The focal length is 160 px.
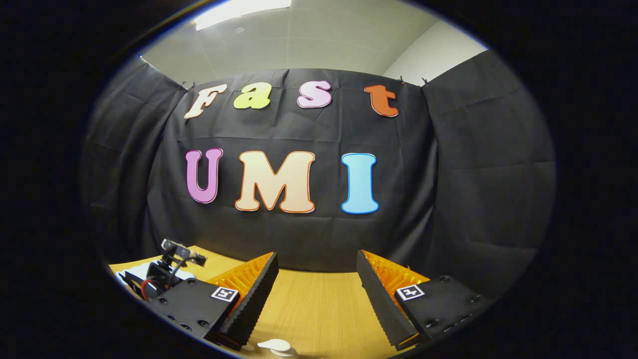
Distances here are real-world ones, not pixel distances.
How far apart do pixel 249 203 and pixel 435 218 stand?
3.382ft

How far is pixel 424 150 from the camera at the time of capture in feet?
2.586

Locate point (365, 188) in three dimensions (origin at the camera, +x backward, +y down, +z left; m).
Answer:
(-0.753, 0.028, -0.224)

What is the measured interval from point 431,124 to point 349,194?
2.583ft

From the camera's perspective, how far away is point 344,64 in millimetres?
1724

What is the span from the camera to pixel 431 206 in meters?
0.779

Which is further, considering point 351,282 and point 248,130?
point 248,130

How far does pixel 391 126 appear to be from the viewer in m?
0.796

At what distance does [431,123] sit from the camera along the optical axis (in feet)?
2.621

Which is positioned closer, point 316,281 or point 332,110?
point 316,281

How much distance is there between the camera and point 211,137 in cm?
70.3

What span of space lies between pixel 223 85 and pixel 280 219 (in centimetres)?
112.9

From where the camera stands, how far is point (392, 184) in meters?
0.756

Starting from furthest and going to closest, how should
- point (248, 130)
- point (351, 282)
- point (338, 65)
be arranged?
point (338, 65) → point (248, 130) → point (351, 282)

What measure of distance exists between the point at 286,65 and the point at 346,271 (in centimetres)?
282.5

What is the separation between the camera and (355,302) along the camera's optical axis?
451 mm

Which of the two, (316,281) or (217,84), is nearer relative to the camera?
(316,281)

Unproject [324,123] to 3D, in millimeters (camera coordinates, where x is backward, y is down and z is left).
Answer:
(-790, -364, -26)

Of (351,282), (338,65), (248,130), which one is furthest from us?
(338,65)

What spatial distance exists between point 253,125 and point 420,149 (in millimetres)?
956

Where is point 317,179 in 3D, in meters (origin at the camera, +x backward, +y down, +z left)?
(-0.750, -0.024, 0.008)

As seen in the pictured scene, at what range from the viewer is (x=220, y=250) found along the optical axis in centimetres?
67.4

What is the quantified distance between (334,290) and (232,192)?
0.699 meters
